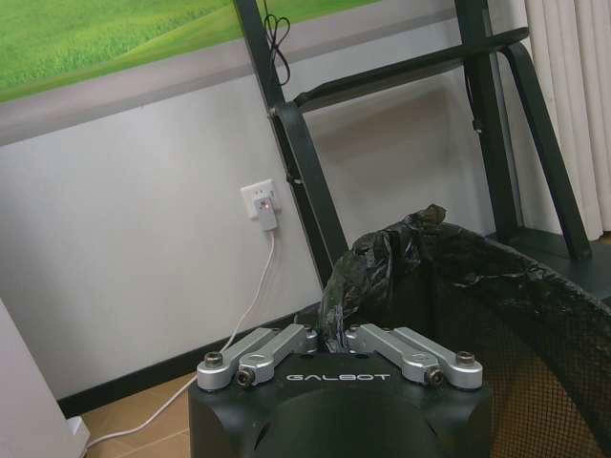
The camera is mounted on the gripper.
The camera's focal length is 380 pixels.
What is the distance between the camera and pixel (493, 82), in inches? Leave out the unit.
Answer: 36.2
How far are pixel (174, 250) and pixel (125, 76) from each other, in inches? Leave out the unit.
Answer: 16.7
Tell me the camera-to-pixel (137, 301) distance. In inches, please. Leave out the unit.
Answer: 38.2
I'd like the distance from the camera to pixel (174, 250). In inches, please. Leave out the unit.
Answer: 37.9
